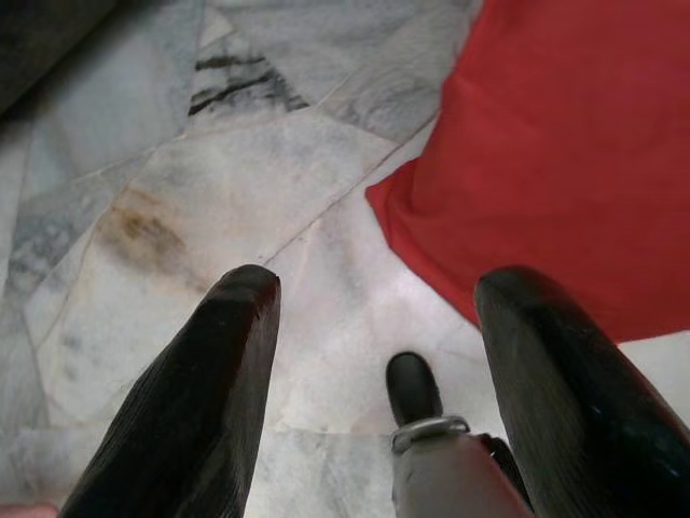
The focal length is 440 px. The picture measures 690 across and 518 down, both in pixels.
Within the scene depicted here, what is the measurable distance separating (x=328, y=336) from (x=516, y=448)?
57.4 cm

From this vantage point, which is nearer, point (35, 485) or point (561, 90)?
point (561, 90)

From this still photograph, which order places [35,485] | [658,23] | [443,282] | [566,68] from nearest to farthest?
1. [658,23]
2. [566,68]
3. [443,282]
4. [35,485]

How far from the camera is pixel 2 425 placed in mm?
700

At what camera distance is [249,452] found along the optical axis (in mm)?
76

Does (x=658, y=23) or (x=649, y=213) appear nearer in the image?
(x=658, y=23)

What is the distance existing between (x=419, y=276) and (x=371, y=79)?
318 mm

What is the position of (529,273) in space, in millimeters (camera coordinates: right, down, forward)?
(38, 3, 91)

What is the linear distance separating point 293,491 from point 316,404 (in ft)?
0.426

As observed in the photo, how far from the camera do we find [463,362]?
626mm

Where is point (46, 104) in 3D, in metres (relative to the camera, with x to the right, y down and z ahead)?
(-0.531, -0.278, 0.763)

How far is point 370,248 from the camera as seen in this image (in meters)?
0.655

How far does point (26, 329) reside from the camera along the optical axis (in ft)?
2.326

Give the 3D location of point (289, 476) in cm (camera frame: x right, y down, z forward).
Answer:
(-8.6, 31.5, 63.8)

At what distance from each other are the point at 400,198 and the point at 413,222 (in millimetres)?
47

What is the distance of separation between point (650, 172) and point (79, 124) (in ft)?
2.700

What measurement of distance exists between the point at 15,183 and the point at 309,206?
51.6 centimetres

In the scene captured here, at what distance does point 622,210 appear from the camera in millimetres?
350

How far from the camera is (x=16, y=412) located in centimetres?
70.0

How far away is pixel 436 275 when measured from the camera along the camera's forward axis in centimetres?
60.6

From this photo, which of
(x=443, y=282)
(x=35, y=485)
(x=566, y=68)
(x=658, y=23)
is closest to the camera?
(x=658, y=23)

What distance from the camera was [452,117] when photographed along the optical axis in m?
0.402

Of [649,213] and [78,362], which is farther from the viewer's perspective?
[78,362]
